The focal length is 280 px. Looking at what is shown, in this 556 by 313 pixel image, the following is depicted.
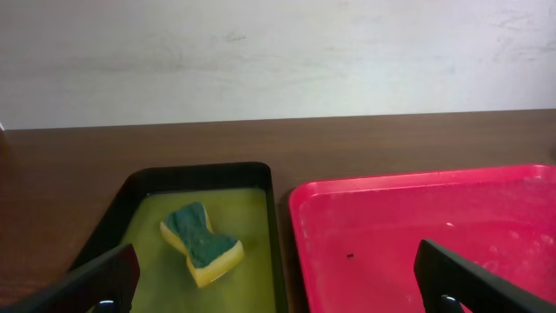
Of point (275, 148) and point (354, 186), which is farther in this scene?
point (275, 148)

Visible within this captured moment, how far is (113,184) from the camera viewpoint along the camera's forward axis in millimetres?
428

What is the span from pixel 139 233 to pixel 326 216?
0.225 metres

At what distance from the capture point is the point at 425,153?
0.487m

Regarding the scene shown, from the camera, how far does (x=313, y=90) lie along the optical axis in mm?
606

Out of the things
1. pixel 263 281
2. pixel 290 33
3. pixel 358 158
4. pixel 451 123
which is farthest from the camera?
pixel 451 123

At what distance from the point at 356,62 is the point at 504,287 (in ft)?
1.884

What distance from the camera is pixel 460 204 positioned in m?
0.364

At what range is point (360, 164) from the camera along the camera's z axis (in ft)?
1.512

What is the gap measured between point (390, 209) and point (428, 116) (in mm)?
360

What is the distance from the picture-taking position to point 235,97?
60.5 cm

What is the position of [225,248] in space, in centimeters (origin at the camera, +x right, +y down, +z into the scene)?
(-5.3, 9.0, 27.9)

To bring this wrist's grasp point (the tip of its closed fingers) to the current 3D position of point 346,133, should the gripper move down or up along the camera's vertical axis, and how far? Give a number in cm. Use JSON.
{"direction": "up", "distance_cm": 8.1}

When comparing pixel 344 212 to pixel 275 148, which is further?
pixel 275 148

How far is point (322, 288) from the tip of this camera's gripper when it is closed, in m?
0.199

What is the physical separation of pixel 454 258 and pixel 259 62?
54.6 centimetres

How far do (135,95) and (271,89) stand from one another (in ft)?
0.938

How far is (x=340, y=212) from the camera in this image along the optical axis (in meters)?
0.359

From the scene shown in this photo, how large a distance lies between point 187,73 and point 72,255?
0.387m

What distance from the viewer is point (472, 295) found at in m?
0.070

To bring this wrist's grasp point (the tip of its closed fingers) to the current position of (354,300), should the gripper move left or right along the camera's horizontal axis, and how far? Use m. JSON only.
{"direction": "right", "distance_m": 0.070}

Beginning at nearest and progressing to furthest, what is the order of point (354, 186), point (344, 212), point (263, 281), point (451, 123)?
point (263, 281) → point (344, 212) → point (354, 186) → point (451, 123)

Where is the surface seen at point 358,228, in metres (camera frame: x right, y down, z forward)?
(0.095, 0.084, 0.334)

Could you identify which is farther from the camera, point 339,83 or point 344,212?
point 339,83

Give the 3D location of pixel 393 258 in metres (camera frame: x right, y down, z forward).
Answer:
(0.120, 0.106, 0.295)

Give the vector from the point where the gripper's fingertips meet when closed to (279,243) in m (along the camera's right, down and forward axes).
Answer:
(0.002, 0.054, 0.192)

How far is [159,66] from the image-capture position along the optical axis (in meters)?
0.565
